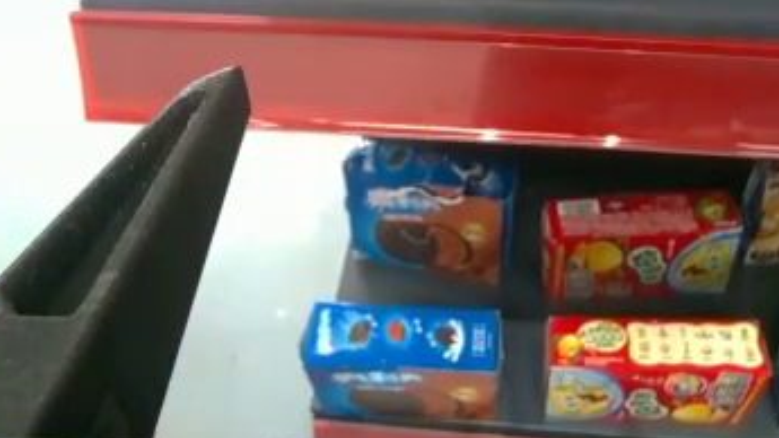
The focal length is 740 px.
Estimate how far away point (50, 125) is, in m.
1.446
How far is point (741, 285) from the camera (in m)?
0.607
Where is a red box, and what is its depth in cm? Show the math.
Location: (640, 244)
Edge pixels: (545, 248), (739, 242)
Apparent span = sqrt((739 - 545)^2 + (248 - 242)^2) = 194 px
True span: about 15.0 cm
Depth = focal length * true span / apparent span = 740 * 15.0 / 194 = 57.2 cm
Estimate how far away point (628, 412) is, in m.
0.525
